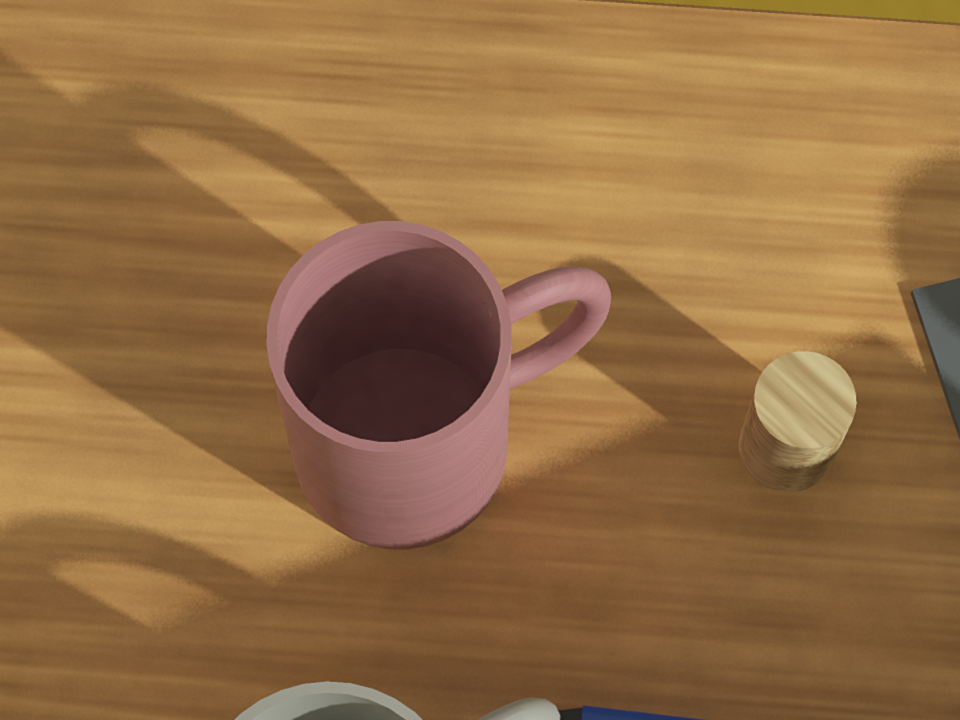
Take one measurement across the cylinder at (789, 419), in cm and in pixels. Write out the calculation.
Actual size ≈ 3.0 cm
Opposite edges: (749, 405), (843, 438)
Apparent size = √((843 − 749)² + (438 − 405)²) = 100 px
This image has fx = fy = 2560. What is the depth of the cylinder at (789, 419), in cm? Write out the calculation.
Depth = focal length × actual size / apparent size = 2560 × 3.0 / 100 = 76.8 cm
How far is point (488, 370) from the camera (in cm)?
78.7
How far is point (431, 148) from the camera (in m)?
0.849
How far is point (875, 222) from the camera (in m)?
0.840
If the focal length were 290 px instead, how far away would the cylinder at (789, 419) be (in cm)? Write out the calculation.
Depth = focal length × actual size / apparent size = 290 × 3.0 / 100 = 8.7 cm
